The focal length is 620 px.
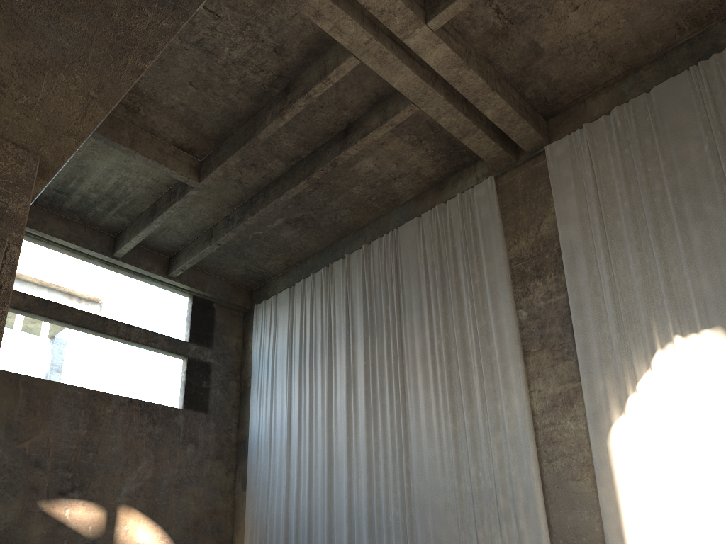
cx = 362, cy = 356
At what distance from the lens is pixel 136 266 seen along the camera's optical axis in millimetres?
15033

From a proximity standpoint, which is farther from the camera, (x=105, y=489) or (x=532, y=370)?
(x=105, y=489)

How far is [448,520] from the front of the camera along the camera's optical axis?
10.7 m

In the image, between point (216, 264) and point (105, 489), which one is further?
point (216, 264)

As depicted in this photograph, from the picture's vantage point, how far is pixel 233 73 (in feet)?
34.2

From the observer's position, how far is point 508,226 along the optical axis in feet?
38.2

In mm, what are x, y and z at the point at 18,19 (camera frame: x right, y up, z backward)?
(-1765, 1724, -3188)

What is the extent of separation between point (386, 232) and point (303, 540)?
6.98 m

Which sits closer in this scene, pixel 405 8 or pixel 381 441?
pixel 405 8

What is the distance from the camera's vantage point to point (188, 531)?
14.4 meters

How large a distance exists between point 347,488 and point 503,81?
26.6 ft

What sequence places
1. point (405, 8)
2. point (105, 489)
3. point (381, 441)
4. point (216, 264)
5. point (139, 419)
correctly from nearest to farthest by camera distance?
point (405, 8) < point (381, 441) < point (105, 489) < point (139, 419) < point (216, 264)

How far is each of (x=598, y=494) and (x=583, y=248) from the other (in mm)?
3954

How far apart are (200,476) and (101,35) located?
12.9 metres

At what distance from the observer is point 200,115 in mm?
11283

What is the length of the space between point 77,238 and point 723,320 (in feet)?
42.3

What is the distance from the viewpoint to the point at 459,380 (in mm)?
11388

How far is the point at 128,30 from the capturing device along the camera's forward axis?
326 cm

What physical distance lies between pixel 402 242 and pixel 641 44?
5570 millimetres

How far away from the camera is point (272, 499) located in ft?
46.7

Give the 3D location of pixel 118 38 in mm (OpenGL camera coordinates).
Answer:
(-1298, 1689, -3310)

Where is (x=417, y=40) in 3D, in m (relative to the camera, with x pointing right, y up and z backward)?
(0.81, 4.70, -9.26)

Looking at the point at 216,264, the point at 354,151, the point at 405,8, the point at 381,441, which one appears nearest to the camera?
the point at 405,8
